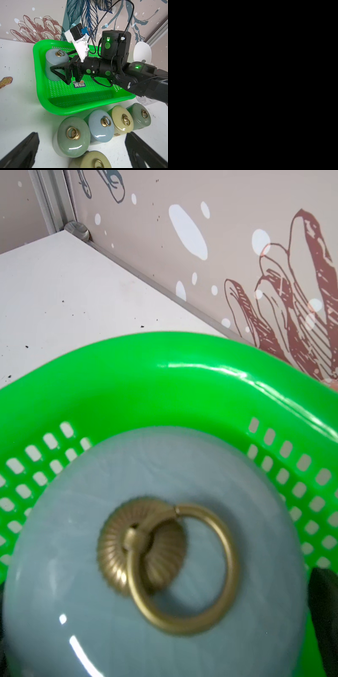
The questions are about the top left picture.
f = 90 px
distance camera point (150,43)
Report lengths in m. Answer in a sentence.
The distance from the camera to point (150,43) is 0.731 metres.

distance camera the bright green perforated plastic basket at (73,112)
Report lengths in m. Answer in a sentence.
The distance from the camera to the bright green perforated plastic basket at (73,112) is 0.233 metres.

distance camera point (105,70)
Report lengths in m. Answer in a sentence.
The distance from the camera to point (105,70) is 0.269 metres.

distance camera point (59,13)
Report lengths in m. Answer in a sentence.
The distance from the camera to point (59,13) is 0.424 metres.

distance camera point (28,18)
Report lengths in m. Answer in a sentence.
The distance from the camera to point (28,18) is 0.398 metres.

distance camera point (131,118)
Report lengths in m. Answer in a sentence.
The distance from the camera to point (131,118) is 0.303 metres.

